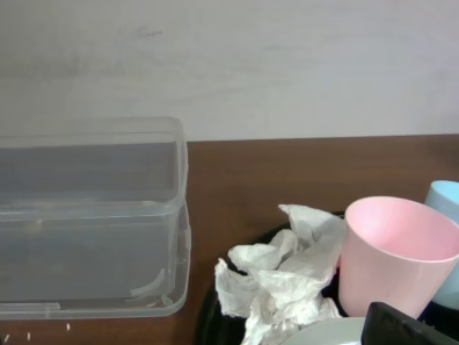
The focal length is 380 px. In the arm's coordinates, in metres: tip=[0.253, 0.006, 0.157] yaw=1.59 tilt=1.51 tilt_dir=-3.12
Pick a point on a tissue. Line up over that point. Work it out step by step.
Tissue: at (277, 280)
Going straight down, the gripper lands: below the image
Gap right in the image ≈ 0.069 m
Gap up in the image ≈ 0.150 m
Image right, in the arm's axes = (cos(yaw), sin(yaw)) = (cos(1.59), sin(1.59)) = (-0.019, 1.000)
Image up, in the arm's axes = (-sin(yaw), cos(yaw)) = (-1.000, -0.019)
Move = gap right × image right + gap up × image up = 0.069 × (-0.019, 1.000) + 0.150 × (-1.000, -0.019) = (-0.151, 0.066) m
New position = tip + move = (0.253, 0.006) + (-0.151, 0.066) = (0.102, 0.072) m
Distance to move = √((-0.151)² + 0.066²) = 0.165 m
Lined up to begin with (within 0.02 m)? 0.165 ≥ 0.02, so no
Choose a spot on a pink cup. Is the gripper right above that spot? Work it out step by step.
Pink cup: at (398, 260)
Going straight down, the gripper lands: below the image
Gap right in the image ≈ 0.135 m
Gap up in the image ≈ 0.120 m
Image right, in the arm's axes = (cos(yaw), sin(yaw)) = (cos(1.59), sin(1.59)) = (-0.019, 1.000)
Image up, in the arm's axes = (-sin(yaw), cos(yaw)) = (-1.000, -0.019)
Move = gap right × image right + gap up × image up = 0.135 × (-0.019, 1.000) + 0.120 × (-1.000, -0.019) = (-0.123, 0.133) m
New position = tip + move = (0.253, 0.006) + (-0.123, 0.133) = (0.130, 0.139) m
Distance to move = √((-0.123)² + 0.133²) = 0.181 m
Lined up (within 0.02 m)? 0.181 ≥ 0.02, so no
